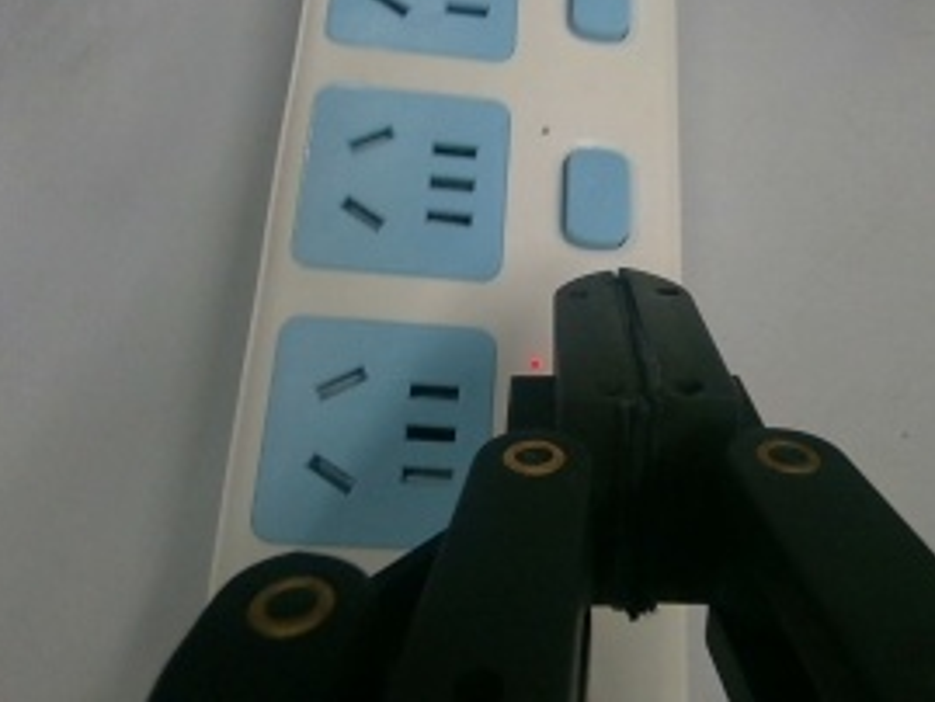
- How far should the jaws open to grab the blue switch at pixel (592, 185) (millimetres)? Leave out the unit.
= 12
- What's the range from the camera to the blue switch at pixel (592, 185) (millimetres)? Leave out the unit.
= 135
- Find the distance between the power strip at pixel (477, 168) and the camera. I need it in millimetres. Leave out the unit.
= 133
